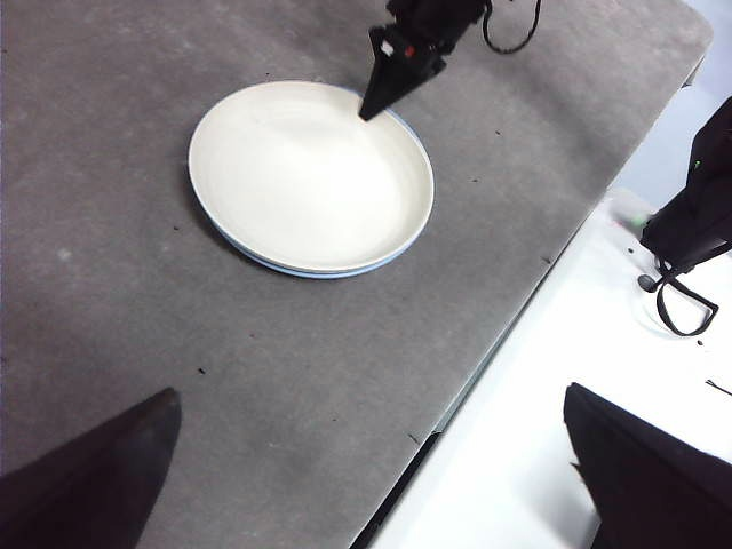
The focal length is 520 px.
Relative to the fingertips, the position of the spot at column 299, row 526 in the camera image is lower.
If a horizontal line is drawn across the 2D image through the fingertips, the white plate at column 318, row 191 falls above it.
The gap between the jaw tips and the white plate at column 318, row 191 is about 14.0 inches.
